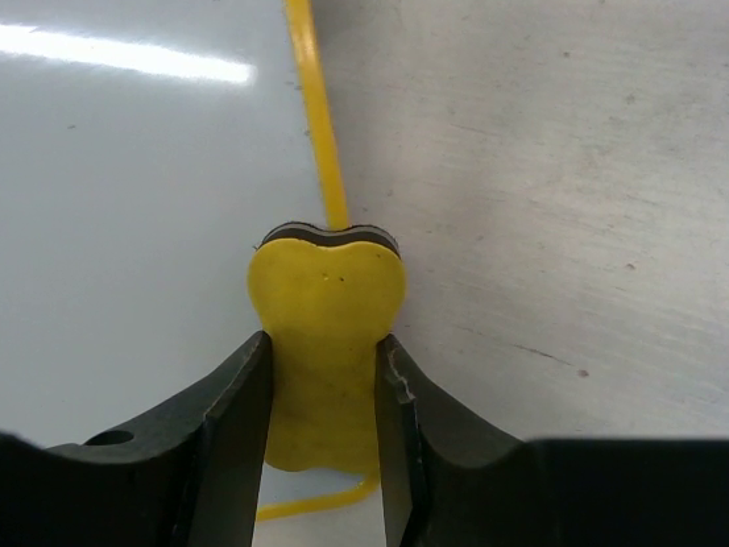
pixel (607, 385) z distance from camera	15.6 cm.
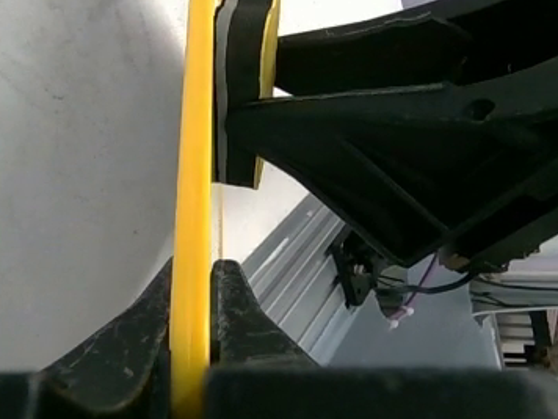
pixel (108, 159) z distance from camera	33.5 cm.
